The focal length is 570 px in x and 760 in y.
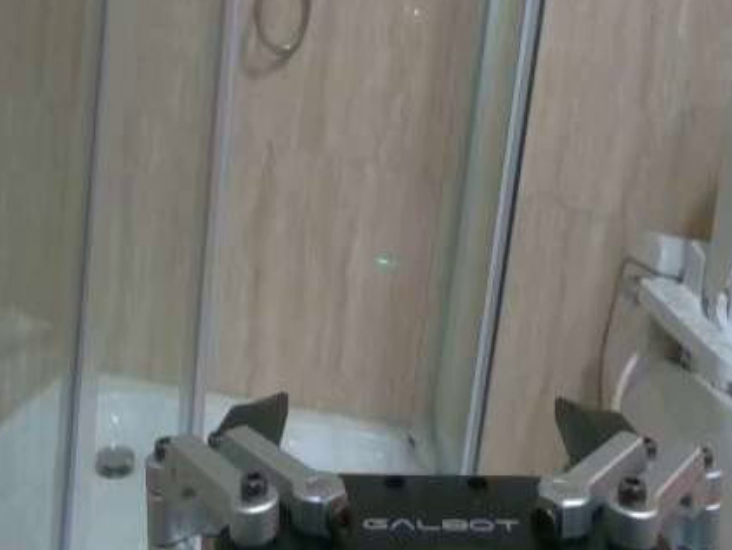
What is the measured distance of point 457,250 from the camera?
129.7 cm

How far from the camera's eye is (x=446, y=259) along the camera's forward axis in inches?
51.02

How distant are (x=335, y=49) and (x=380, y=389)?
1.933 feet

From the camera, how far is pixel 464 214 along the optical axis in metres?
1.286

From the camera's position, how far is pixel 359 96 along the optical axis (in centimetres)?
125.0

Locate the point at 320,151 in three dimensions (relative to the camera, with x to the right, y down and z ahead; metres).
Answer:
(-0.099, -0.209, 1.262)

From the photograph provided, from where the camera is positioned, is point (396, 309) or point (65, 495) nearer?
point (65, 495)

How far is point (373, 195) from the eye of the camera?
4.194ft

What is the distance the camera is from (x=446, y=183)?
1282 mm

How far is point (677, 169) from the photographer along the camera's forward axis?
1307mm

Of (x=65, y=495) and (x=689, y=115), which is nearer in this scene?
(x=65, y=495)

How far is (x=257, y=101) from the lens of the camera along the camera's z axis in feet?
4.075

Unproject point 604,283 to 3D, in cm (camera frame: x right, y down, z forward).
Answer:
(57.6, 1.4, 133.3)

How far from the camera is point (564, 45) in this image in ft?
4.143

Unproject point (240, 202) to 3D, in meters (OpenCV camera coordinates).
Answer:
(-0.275, -0.124, 1.268)

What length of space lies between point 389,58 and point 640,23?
597mm

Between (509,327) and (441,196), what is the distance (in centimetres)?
28.5

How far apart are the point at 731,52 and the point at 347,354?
1059 mm

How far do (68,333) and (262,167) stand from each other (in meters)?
0.759

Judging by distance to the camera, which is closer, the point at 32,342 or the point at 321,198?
the point at 32,342

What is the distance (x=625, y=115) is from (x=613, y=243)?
9.04 inches
